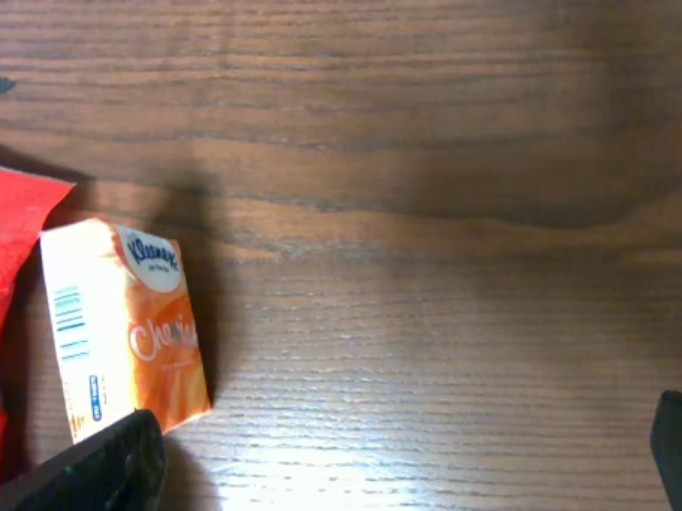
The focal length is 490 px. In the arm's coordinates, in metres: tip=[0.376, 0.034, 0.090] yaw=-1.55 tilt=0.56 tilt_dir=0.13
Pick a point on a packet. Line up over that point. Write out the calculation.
Packet: pixel (120, 305)
Spot straight below the gripper: (414, 387)
Error right in the image ≈ -0.092 m
Error up in the image ≈ 0.029 m
Image right, in the arm's axes = (cos(yaw), sin(yaw)) = (cos(-1.55), sin(-1.55)) = (0.021, -1.000)
Image up, in the arm's axes = (-sin(yaw), cos(yaw)) = (1.000, 0.021)
Move = error right · image right + error up · image up = -0.092 · (0.021, -1.000) + 0.029 · (1.000, 0.021) = (0.027, 0.093) m
Target = tip + move = (0.376, 0.034) + (0.027, 0.093) = (0.403, 0.127) m
Length of the move = √(0.027² + 0.093²) = 0.097 m
Lined up before the move (within 0.02 m)? 0.097 ≥ 0.02, so no
